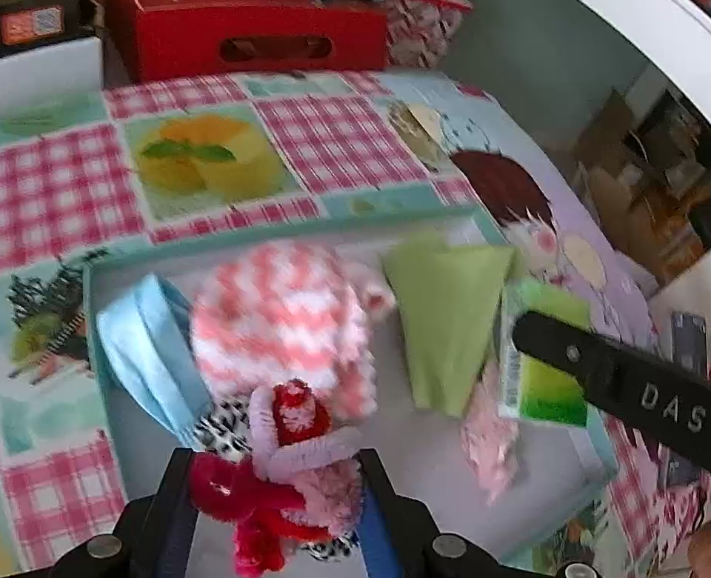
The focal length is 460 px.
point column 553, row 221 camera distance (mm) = 432
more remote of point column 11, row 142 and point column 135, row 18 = point column 135, row 18
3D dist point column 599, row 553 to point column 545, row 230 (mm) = 291
